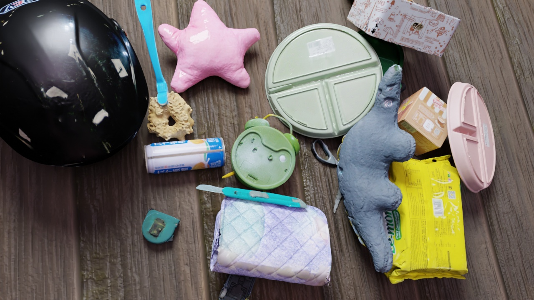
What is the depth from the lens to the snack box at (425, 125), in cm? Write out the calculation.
Opposite edges: (423, 87), (423, 154)
True size parallel to the image plane ≈ 13.8 cm
Apparent size = 154 - 87 = 67 px
Focal length ≈ 380 px
Distance = focal length × true size / apparent size = 380 × 13.8 / 67 = 78.3 cm
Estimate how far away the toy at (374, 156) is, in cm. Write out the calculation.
Opposite edges: (399, 65), (363, 244)
True size parallel to the image plane ≈ 33.0 cm
Apparent size = √((399 - 363)² + (244 - 65)²) = 183 px
Distance = focal length × true size / apparent size = 380 × 33.0 / 183 = 68.5 cm
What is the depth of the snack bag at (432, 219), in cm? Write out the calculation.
Opposite edges: (416, 159), (425, 278)
True size parallel to the image plane ≈ 22.6 cm
Apparent size = √((425 - 416)² + (278 - 159)²) = 119 px
Distance = focal length × true size / apparent size = 380 × 22.6 / 119 = 72.2 cm
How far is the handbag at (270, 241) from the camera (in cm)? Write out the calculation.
Opposite edges: (213, 234), (331, 249)
True size parallel to the image plane ≈ 19.9 cm
Apparent size = √((331 - 213)² + (249 - 234)²) = 119 px
Distance = focal length × true size / apparent size = 380 × 19.9 / 119 = 63.5 cm
